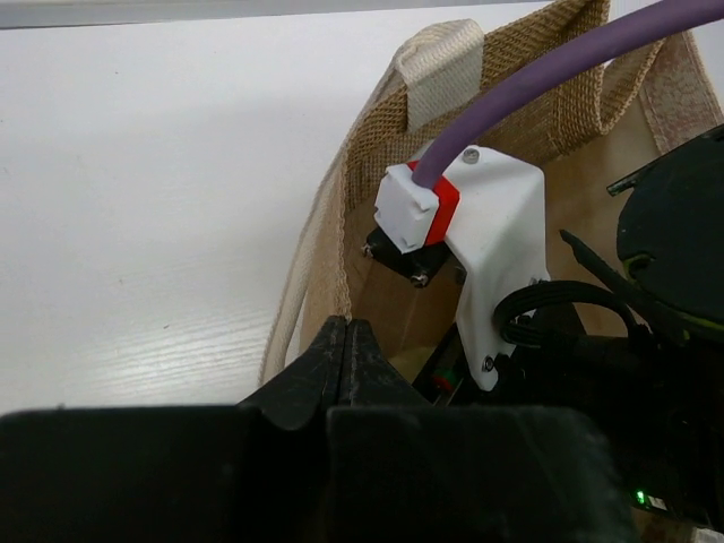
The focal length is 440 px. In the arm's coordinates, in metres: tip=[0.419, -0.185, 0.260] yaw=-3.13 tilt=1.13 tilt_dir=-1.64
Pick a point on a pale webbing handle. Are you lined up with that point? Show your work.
Pale webbing handle: pixel (436, 74)
Where the gripper would land if it went straight down: (310, 361)
Error right in the image ≈ 0.028 m
Error up in the image ≈ 0.086 m
Image right, in the arm's axes = (cos(yaw), sin(yaw)) = (cos(-3.13), sin(-3.13)) = (-1.000, -0.012)
Image up, in the arm's axes = (-sin(yaw), cos(yaw)) = (0.012, -1.000)
Move = error right * image right + error up * image up = 0.028 * (-1.000, -0.012) + 0.086 * (0.012, -1.000) = (-0.027, -0.086) m
Goal = tip + move = (0.419, -0.185) + (-0.027, -0.086) = (0.392, -0.271) m
Length of the move = sqrt((-0.027)^2 + (-0.086)^2) = 0.090 m
Lined up (within 0.02 m)? 0.090 >= 0.02, so no
